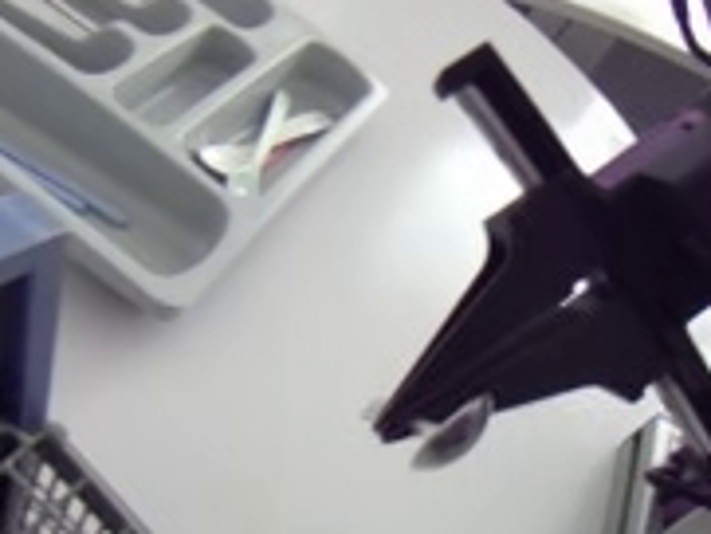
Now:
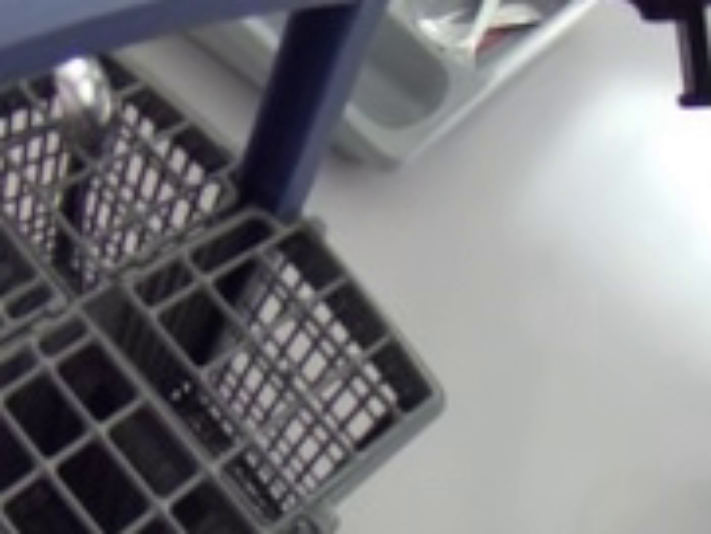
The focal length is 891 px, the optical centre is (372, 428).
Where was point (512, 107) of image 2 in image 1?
[303, 223]
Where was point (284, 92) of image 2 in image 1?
[3, 333]
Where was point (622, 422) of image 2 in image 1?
[419, 527]
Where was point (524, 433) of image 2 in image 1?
out of view
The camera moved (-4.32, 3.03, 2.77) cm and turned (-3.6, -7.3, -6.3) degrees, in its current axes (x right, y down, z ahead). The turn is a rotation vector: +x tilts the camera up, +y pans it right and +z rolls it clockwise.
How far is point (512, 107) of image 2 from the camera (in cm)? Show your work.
Same point in image 1: (303, 223)
Lens distortion: too large to triangulate
Depth by eye ≈ 49.2 cm
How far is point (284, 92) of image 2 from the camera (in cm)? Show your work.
Same point in image 1: (3, 333)
Lens distortion: too large to triangulate
Depth by eye ≈ 19.5 cm
